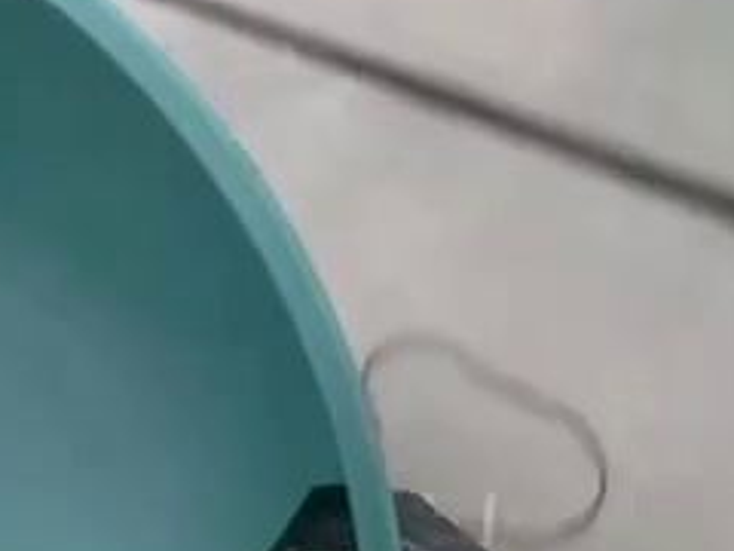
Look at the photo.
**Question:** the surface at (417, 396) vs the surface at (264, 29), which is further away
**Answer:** surface at (264, 29)

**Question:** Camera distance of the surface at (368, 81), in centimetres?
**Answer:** 204

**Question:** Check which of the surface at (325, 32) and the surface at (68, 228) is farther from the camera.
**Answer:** surface at (325, 32)

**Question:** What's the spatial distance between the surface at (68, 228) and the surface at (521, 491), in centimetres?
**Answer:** 137

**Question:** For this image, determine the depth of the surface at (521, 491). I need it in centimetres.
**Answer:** 143

